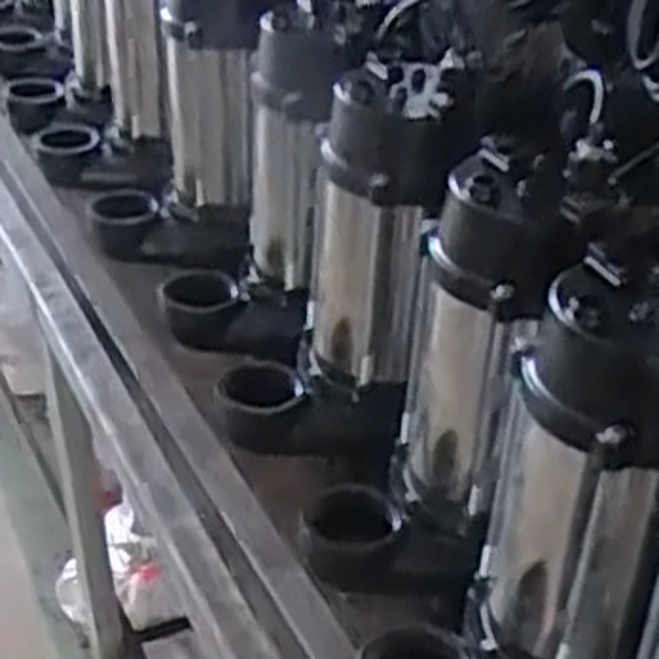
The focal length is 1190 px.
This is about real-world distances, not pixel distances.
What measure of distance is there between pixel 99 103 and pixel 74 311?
1.093ft

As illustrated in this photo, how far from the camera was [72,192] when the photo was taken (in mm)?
1474

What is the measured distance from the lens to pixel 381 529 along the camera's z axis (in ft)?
2.80

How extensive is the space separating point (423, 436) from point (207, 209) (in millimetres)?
451

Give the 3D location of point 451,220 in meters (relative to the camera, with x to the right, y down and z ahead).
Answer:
(0.080, -0.071, 0.788)

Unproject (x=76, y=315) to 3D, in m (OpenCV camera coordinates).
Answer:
(-0.276, -0.014, 1.305)

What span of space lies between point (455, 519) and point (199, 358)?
40.5 cm

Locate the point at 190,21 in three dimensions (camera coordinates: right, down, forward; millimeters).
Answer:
(-131, -287, 1144)

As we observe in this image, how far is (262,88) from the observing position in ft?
3.55

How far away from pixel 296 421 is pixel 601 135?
354mm

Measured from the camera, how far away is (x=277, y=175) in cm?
112.1

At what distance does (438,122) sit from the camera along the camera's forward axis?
89.0 centimetres

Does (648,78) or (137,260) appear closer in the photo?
(648,78)

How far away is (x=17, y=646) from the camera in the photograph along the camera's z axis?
77.74 inches

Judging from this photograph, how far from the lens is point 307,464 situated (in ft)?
3.26

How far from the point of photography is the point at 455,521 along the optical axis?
85.2cm

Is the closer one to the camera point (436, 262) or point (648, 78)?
point (436, 262)

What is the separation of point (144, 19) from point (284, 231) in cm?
32.7

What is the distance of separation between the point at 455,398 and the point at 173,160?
54.7cm

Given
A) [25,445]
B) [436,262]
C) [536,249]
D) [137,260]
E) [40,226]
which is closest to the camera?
[536,249]

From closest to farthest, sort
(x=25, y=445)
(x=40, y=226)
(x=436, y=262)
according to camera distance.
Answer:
(x=436, y=262) < (x=40, y=226) < (x=25, y=445)

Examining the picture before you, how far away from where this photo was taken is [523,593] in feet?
2.43

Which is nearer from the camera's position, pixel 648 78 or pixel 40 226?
pixel 648 78
